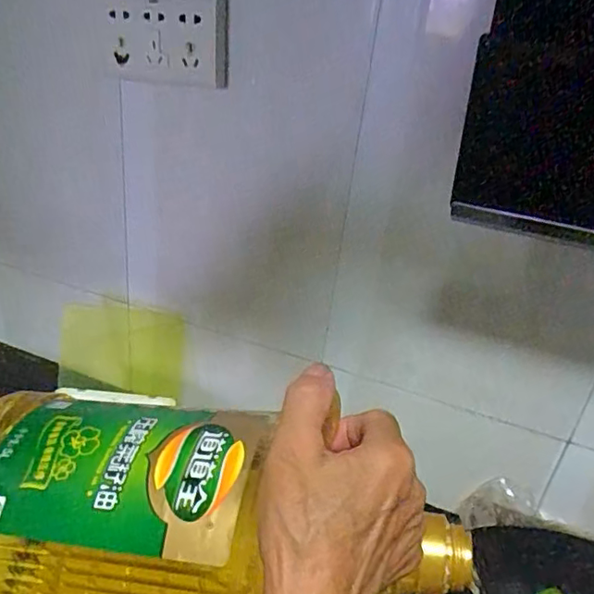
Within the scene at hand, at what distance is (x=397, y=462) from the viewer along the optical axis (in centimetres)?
25.5

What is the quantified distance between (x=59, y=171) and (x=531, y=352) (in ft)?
2.308

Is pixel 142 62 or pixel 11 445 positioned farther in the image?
pixel 142 62

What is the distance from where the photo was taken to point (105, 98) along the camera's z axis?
0.742 metres

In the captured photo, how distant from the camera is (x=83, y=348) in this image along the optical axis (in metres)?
0.887

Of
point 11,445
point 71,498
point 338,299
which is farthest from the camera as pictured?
point 338,299

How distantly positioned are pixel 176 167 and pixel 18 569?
57.8 cm

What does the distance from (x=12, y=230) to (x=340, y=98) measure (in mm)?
575

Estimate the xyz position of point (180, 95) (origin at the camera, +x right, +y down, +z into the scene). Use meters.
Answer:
(-0.142, -0.243, 0.707)

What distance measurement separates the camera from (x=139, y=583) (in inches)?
13.84

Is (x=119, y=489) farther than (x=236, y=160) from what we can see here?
No

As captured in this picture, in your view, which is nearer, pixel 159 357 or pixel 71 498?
pixel 71 498

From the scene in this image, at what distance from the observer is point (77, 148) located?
0.822 m

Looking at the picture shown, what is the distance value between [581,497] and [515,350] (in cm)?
19.3

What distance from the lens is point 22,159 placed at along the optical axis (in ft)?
2.926

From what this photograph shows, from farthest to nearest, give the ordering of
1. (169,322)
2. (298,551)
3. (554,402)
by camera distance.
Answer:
(169,322), (554,402), (298,551)

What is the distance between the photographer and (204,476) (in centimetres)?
32.0

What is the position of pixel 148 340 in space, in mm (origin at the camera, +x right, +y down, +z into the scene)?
(-222, 66, 838)

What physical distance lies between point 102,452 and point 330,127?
501 mm

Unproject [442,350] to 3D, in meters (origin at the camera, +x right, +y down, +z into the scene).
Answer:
(0.174, 0.065, 0.690)

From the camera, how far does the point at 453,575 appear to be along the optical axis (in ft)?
1.057

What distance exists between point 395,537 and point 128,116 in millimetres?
661

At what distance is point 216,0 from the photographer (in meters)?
0.622
